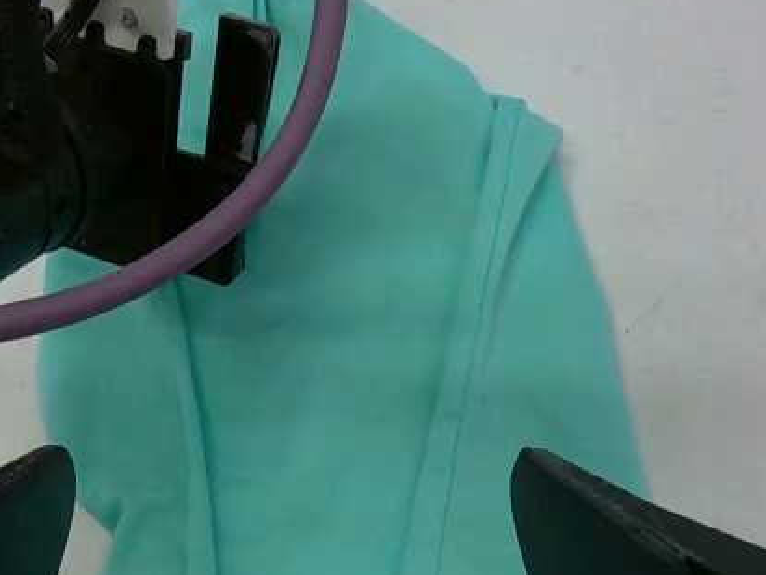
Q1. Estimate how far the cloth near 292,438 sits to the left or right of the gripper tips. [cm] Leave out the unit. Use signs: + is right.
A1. 0.3

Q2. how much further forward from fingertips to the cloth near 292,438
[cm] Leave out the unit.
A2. 11.5

